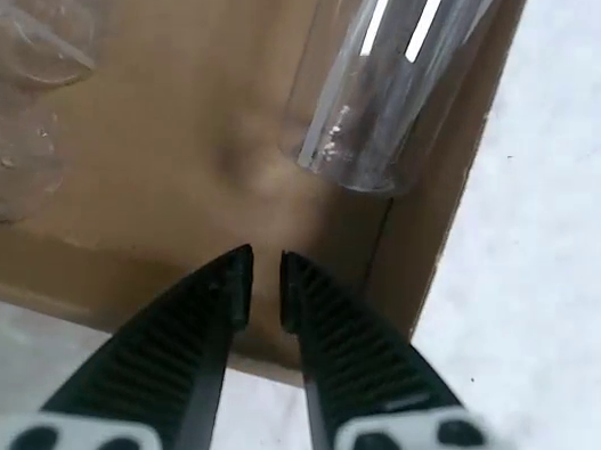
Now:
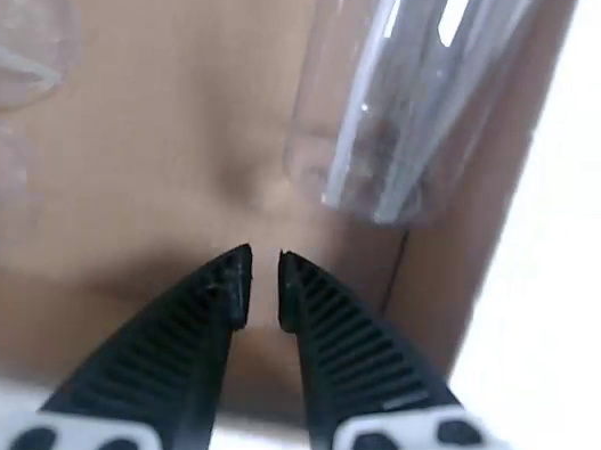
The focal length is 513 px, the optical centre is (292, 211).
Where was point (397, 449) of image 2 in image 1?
on the gripper
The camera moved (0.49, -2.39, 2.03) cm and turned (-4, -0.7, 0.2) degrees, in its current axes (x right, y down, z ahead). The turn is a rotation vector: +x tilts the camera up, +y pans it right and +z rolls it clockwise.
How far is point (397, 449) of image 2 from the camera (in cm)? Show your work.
In image 1: it moves with the camera, so can't triangulate
Estimated depth: about 7.4 cm
